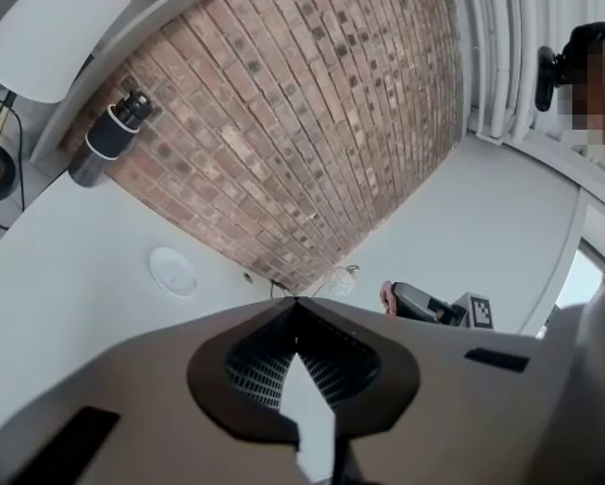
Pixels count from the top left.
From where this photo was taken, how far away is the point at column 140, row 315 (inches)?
about 11.6 inches
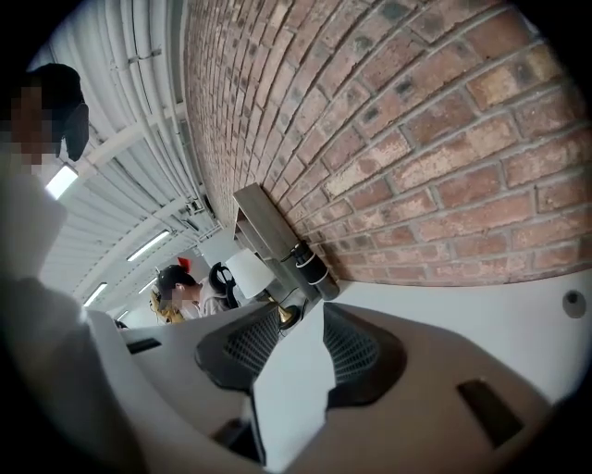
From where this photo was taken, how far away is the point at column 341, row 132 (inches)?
about 9.5 inches
